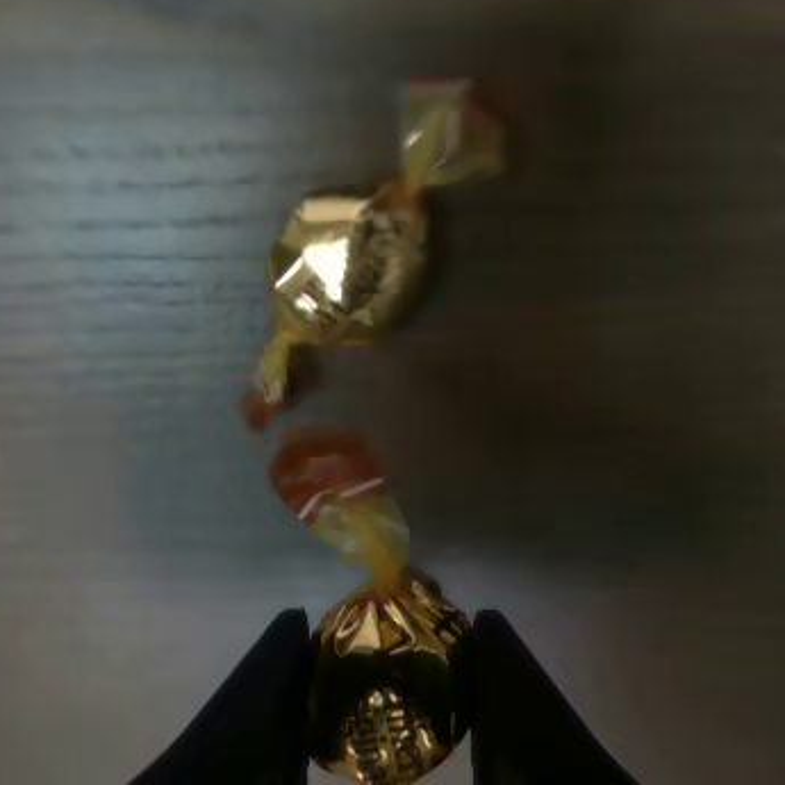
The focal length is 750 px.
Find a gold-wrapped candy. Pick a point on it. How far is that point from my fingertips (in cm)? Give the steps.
Where the fingertips would meet: pixel (407, 611), depth ≈ 9.9 cm
Gold-wrapped candy: pixel (346, 258), depth ≈ 10.6 cm
Forward = object depth - fingertip depth = 10.6 - 9.9 = 0.7 cm
Right of the fingertips ≈ -0.9 cm
Down from the fingertips ≈ -4.8 cm
Straight-line distance = √(forward² + right² + down²) = √(0.7² + (-0.9)² + (-4.8)²) = 4.9 cm
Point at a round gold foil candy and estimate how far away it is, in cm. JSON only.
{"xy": [387, 695], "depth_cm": 8.4}
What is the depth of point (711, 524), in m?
0.133
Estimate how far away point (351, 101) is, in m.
0.115
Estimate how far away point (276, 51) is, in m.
0.113
